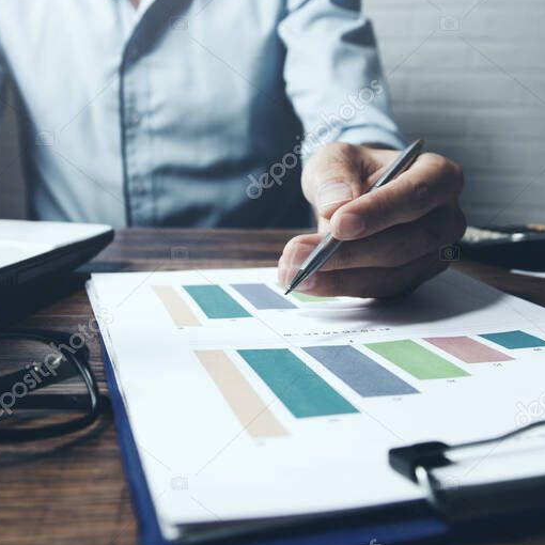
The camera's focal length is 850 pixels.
distance camera to the surface at (384, 287) (cm) ... 48.1
farther of the surface at (369, 296) and the surface at (25, 343) ... surface at (369, 296)
the silver pen depth value (cm) ... 45.9
distance between the silver pen at (333, 242) and the surface at (369, 296) (cm) ... 4.5
straight-line distance the surface at (384, 287) to the surface at (320, 296) (cm) ... 3.7
